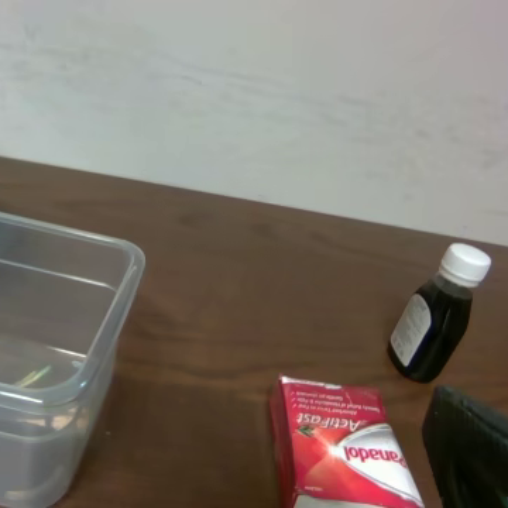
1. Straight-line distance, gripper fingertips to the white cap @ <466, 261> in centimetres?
The distance separating the white cap @ <466, 261> from the fingertips is 30.3 centimetres.
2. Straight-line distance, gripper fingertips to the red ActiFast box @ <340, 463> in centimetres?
The distance separating the red ActiFast box @ <340, 463> from the fingertips is 18.9 centimetres.
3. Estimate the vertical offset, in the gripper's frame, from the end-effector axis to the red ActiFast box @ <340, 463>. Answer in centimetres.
The up/down offset of the red ActiFast box @ <340, 463> from the tool axis, in the gripper's frame, is 13.6 centimetres down.
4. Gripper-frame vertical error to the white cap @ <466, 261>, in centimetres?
The gripper's vertical error to the white cap @ <466, 261>, expressed in its own frame, is 7.1 centimetres down.
